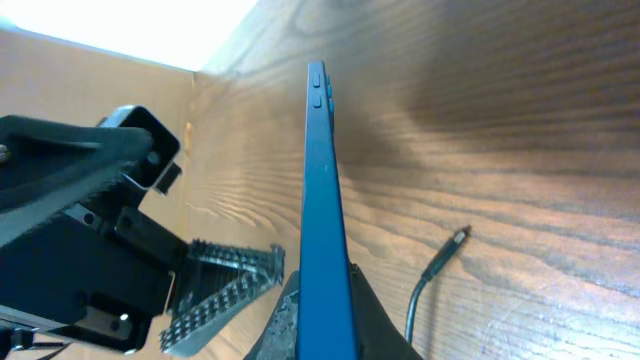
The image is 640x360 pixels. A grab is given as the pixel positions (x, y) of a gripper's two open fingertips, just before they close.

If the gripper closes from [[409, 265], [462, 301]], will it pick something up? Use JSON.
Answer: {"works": true}

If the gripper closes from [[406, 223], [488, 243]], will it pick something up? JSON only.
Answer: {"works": false, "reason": "slips"}

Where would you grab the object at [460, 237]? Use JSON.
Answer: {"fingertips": [[412, 266], [456, 299]]}

